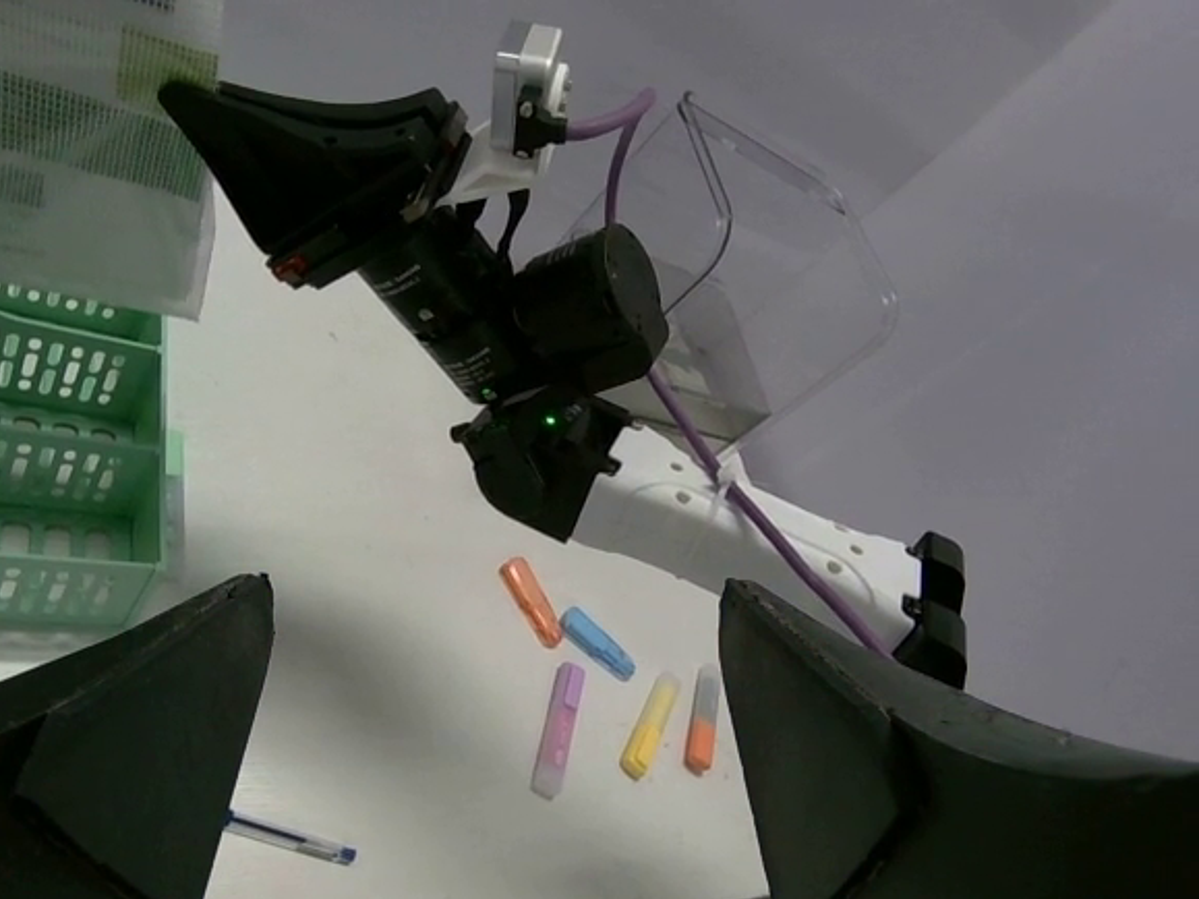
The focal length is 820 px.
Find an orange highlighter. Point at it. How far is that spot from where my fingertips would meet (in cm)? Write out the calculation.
Where the fingertips would meet: at (491, 596), depth ≈ 14.9 cm
Orange highlighter: at (516, 574), depth ≈ 72.9 cm
Ahead = object depth − fingertip depth = 72.9 − 14.9 = 58.0 cm
Right of the fingertips ≈ 0.2 cm
Down from the fingertips ≈ 4.6 cm
Total distance = √(ahead² + right² + down²) = √(58.0² + 0.2² + 4.6²) = 58.2 cm
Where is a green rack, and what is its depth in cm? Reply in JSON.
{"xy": [19, 398], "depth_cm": 54.5}
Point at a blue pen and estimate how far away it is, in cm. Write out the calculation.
Pixel: (585, 632)
Edges: (566, 614), (628, 676)
Apparent span = √((628 − 566)² + (676 − 614)²) = 88 px
Real span ≈ 8.2 cm
Depth = focal length × real span / apparent span = 820 × 8.2 / 88 = 76.4 cm
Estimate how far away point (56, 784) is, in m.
0.083
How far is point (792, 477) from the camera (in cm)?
108.3
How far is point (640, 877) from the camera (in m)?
0.651
